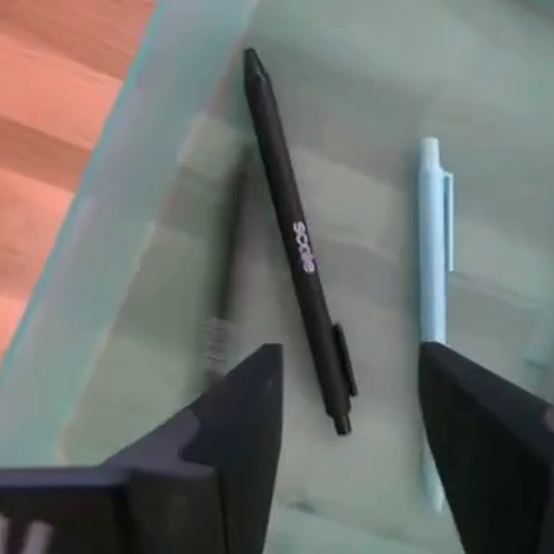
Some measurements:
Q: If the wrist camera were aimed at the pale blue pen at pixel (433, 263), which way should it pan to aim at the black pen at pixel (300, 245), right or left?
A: left
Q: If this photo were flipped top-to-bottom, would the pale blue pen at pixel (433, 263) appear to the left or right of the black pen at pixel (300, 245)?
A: right
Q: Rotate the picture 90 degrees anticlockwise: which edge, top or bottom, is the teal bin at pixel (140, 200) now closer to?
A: bottom
